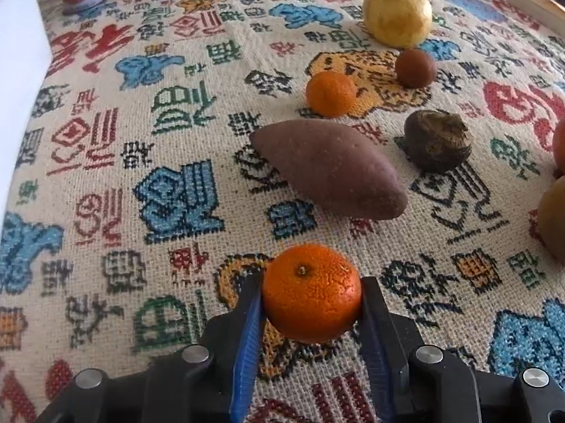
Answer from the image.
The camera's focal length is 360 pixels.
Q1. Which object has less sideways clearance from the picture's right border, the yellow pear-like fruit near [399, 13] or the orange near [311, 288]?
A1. The yellow pear-like fruit

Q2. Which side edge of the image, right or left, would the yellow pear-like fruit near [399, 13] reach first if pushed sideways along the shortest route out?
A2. Right

